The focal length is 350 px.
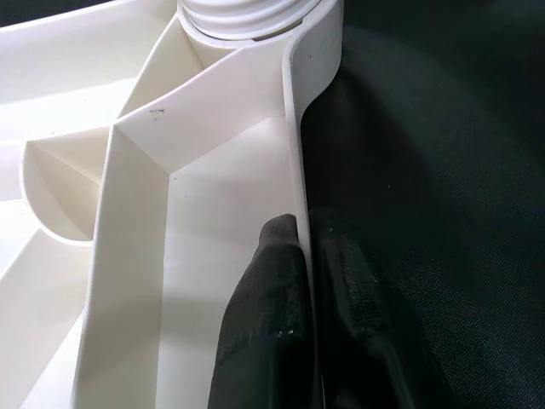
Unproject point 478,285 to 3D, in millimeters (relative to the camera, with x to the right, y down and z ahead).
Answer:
(65, 26, 111)

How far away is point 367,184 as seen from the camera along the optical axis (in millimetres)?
134

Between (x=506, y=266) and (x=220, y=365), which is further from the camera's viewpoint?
(x=506, y=266)

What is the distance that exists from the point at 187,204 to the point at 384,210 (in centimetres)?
8.2

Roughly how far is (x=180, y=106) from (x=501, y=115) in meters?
0.13

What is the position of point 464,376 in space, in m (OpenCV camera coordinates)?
(0.056, 0.051, 0.101)

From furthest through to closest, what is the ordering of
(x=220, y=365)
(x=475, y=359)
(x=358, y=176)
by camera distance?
(x=358, y=176) > (x=475, y=359) > (x=220, y=365)

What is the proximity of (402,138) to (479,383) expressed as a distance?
0.290ft

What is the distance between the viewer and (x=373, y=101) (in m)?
0.15

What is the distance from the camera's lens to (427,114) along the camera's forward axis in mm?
142

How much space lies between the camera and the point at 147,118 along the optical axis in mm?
137

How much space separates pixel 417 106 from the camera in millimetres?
144

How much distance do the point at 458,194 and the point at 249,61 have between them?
91 mm

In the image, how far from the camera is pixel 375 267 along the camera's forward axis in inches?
2.55

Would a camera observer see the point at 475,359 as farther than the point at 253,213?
No

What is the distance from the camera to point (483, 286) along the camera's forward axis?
11.0 cm

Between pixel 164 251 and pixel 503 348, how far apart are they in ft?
0.41

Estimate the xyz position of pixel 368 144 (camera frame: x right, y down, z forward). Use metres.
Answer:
(0.038, -0.025, 0.141)

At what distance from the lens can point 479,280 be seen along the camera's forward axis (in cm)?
11.1

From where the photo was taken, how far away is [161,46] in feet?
0.50

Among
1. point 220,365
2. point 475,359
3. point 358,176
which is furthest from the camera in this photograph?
point 358,176

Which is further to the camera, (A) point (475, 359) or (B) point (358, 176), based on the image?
(B) point (358, 176)

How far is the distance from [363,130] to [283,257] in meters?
0.09
